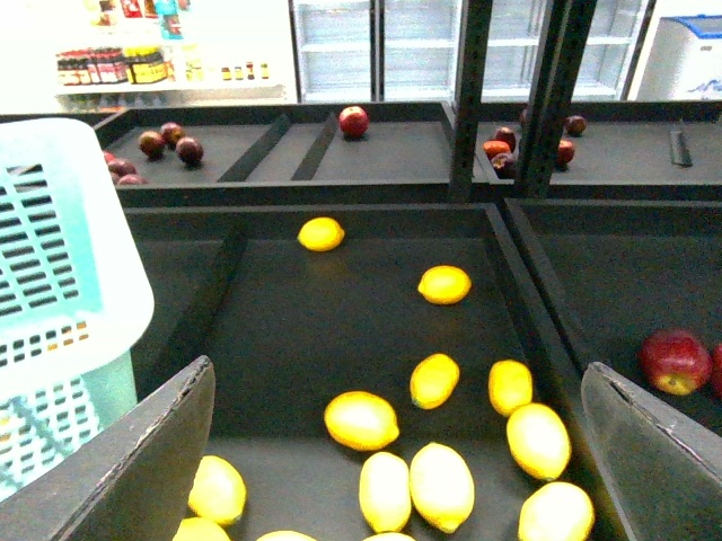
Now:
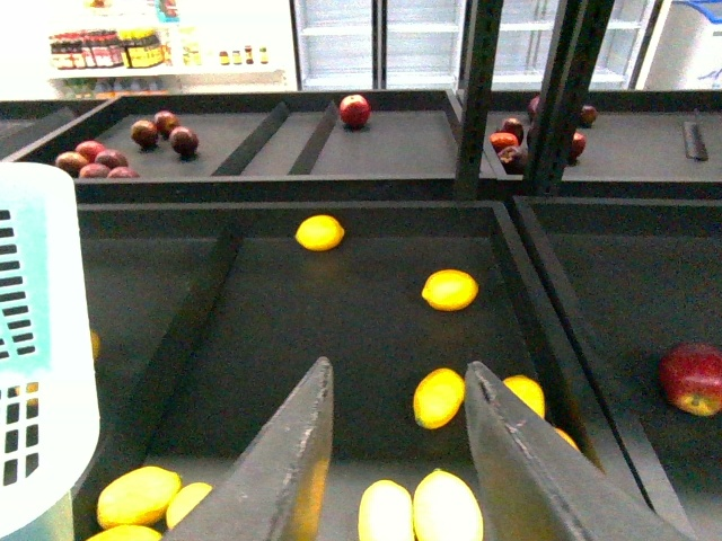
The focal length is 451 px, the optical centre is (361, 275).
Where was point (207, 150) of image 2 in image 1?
[211, 159]
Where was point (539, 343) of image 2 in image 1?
[528, 331]
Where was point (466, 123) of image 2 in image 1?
[458, 131]
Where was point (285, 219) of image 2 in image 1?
[288, 221]
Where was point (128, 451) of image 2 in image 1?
hidden
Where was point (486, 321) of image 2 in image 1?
[479, 314]
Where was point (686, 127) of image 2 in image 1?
[672, 136]
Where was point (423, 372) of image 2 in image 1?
[418, 359]
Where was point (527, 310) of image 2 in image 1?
[516, 302]
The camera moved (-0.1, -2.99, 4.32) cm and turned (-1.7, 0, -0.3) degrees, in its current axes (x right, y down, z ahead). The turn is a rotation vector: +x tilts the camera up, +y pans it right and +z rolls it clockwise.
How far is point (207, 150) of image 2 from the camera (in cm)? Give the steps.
In image 1: (211, 159)
Lens distortion: small
Without the rotation = (211, 159) rotated by (1.7, 0, 0.3) degrees = (210, 144)
Disparity in y = 144 - 150 = -6 px, too small to triangulate
Estimated depth ≈ 132.0 cm
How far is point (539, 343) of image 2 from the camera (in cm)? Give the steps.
In image 1: (528, 331)
Lens distortion: small
Without the rotation = (528, 331) rotated by (1.7, 0, 0.3) degrees = (527, 318)
Disparity in y = 318 - 343 = -25 px
Pixels from centre = 318 - 275 = 43 px
Depth = (focal length * move down - pixels from centre * move ahead) / disparity = (451 * (-2.99) - 43 * 4.32) / (-25) = (-1348.49 - 185.76) / (-25) = -1534.25 / (-25) = 61.4 cm
